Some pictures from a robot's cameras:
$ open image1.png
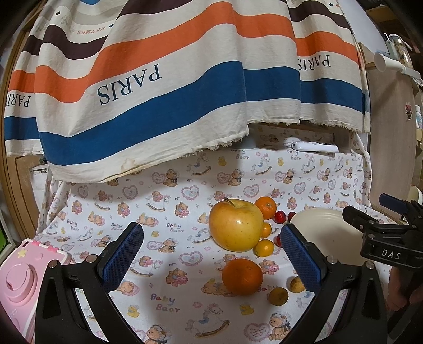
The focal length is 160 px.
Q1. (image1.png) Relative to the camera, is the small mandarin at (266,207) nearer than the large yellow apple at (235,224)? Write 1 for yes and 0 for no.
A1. 0

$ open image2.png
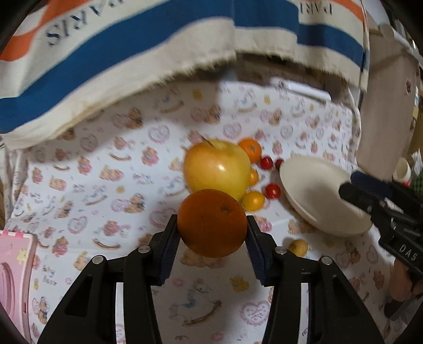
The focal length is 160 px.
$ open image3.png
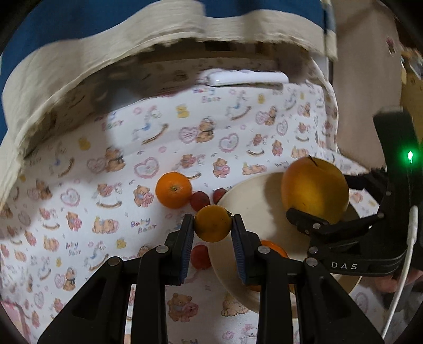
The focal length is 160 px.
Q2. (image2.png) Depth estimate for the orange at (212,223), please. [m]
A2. 0.095 m.

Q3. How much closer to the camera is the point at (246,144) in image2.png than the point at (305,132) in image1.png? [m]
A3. 0.178 m.

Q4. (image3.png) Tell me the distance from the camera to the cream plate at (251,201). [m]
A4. 0.206 m.

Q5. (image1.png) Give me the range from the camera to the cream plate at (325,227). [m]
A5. 0.263 m.

